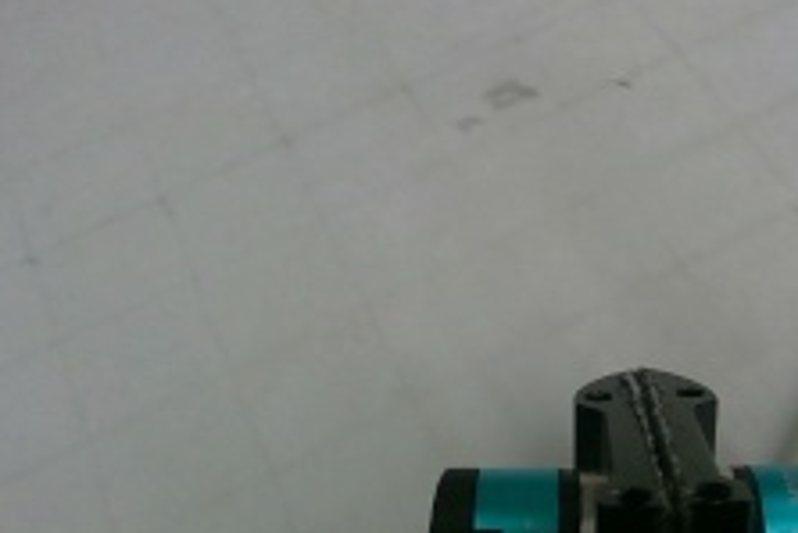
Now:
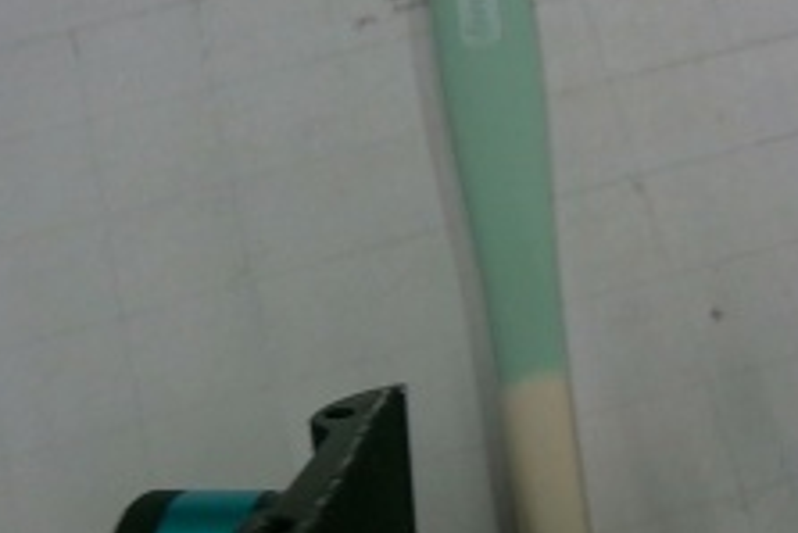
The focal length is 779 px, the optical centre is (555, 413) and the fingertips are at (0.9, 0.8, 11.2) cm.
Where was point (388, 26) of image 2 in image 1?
[495, 123]
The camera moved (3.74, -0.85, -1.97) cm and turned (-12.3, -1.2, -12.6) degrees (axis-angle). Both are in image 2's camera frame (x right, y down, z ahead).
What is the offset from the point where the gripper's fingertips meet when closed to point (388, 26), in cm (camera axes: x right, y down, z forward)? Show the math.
Match in image 1: (495, 123)
Lens distortion: small
Without the rotation = (495, 123) rotated by (12.3, 1.2, 12.6) degrees = (597, -91)
Parallax in x = 597 - 388 = 209 px
Pixels from centre = 597 - 555 = 42 px
Depth = (focal length * move right - pixels from centre * move ahead) / parallax = (779 * 3.74 - 42 * (-1.97)) / 209 = (2913.46 - (-82.74)) / 209 = 2996.2 / 209 = 14.3 cm
Right of the camera = (x - centre x) * depth / focal length = (388 - 555) * 14.3 / 779 = -3.1 cm
Down from the camera = (y - centre y) * depth / focal length = (26 - 413) * 14.3 / 779 = -7.1 cm
From the fingertips = (right, down, depth) - fingertips = (-3.1, -7.1, 14.3) - (0.9, 0.8, 11.2) = (-4.0, -7.9, 3.1) cm
Would the fingertips close on that exact spot? no
